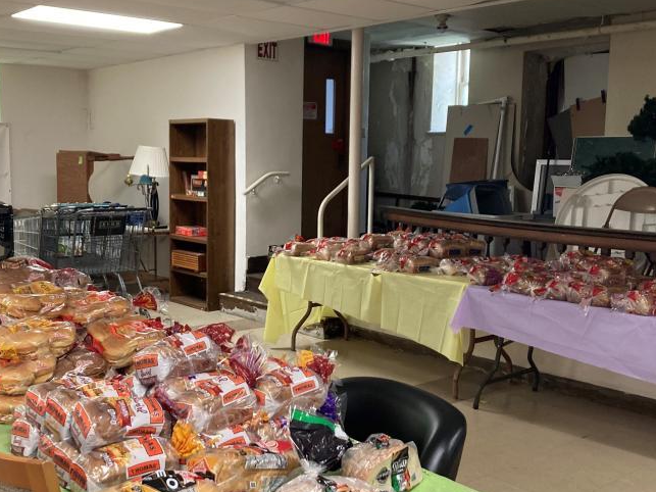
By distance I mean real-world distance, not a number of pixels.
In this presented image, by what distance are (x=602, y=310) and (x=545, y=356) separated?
1.14 metres

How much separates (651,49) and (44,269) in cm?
678

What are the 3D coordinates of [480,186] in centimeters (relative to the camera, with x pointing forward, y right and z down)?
(684, 135, -53)

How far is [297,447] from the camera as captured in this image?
1.74 meters

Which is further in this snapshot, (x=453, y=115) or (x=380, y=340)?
(x=453, y=115)

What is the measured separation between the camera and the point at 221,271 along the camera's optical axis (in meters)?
7.34

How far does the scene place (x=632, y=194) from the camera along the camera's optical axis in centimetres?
534

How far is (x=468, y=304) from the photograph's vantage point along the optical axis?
14.4 feet

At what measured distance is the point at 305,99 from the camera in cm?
788

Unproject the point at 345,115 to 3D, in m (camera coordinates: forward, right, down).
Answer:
(8.31, 0.19, -1.40)

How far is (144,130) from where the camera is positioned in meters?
8.49

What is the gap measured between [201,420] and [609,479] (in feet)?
7.87

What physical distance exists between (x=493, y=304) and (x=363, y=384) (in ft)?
6.97

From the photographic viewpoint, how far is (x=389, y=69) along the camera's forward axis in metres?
10.6

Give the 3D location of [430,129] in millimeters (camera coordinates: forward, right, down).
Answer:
(10416, 1372, -1569)

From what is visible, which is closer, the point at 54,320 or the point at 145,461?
the point at 145,461

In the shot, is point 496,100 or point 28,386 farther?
point 496,100

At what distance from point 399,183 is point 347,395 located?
855 cm

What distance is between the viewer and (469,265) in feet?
15.4

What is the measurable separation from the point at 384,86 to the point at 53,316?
28.2 ft

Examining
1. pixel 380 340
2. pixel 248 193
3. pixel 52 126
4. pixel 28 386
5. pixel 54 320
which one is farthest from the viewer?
pixel 52 126

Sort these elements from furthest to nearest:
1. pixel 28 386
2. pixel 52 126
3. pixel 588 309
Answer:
pixel 52 126 > pixel 588 309 > pixel 28 386

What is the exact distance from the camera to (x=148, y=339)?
240 centimetres
